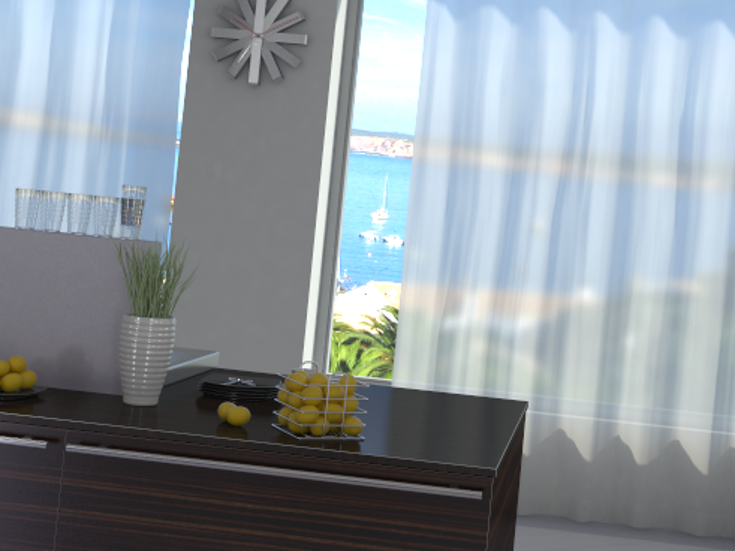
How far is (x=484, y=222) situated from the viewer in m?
6.70

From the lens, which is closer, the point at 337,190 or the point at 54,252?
the point at 54,252

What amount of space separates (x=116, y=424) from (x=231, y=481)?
13.1 inches

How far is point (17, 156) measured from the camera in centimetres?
713

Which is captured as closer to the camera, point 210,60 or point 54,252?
point 54,252

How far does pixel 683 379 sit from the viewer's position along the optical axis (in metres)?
6.57

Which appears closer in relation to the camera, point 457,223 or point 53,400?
point 53,400

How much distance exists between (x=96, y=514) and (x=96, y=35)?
405 cm

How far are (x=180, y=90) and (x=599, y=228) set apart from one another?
2.36 meters

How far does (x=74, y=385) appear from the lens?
397cm

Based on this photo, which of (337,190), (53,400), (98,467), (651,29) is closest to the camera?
(98,467)

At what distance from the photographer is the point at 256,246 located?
682cm

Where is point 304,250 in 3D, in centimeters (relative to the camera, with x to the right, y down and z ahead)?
(-31, -13, 678)

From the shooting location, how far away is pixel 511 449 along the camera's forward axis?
3.88 m

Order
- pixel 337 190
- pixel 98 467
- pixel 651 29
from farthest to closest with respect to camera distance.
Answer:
pixel 337 190 > pixel 651 29 > pixel 98 467

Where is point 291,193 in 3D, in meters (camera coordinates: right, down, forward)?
(-0.39, -0.42, 6.78)

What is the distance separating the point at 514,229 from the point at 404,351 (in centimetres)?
83

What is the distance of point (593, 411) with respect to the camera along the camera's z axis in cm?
658

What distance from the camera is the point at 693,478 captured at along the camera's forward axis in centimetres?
652

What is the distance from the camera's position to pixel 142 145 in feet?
22.8

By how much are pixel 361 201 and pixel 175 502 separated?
372 cm

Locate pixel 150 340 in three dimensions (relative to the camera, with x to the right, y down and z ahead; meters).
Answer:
(-0.59, 0.18, 3.75)

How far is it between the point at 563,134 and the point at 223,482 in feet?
11.9
